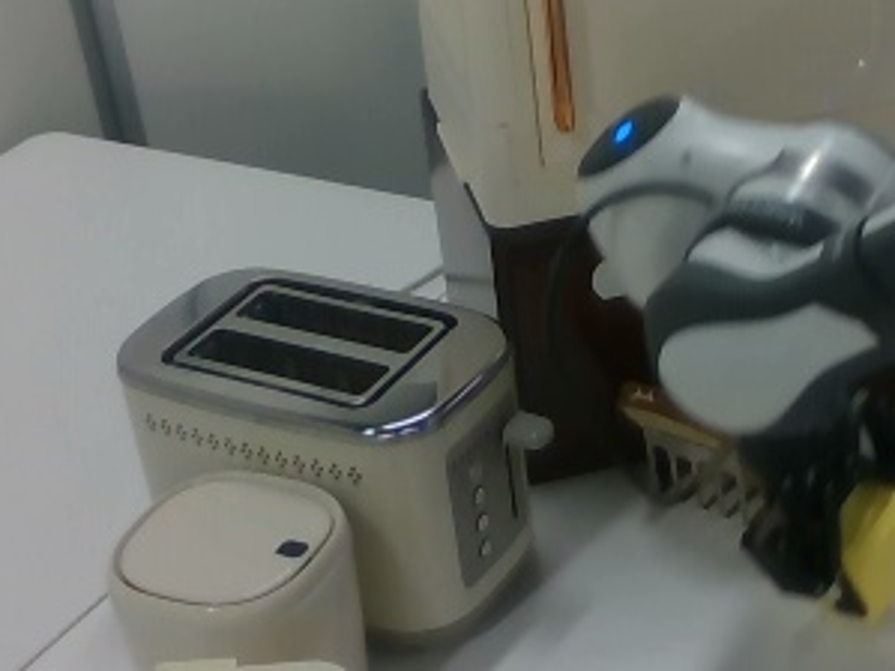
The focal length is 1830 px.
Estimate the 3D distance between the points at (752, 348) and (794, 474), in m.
0.22
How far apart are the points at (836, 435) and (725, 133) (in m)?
0.21
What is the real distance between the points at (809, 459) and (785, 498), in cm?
3.3
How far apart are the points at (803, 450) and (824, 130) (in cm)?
20.4
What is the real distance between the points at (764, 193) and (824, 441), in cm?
19.7
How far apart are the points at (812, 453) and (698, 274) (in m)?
0.21
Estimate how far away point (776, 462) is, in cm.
105.1
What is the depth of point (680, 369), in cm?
87.4
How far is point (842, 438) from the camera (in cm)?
105.2
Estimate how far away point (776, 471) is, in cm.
105.6
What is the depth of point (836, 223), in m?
0.89
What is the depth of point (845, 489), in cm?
109.7
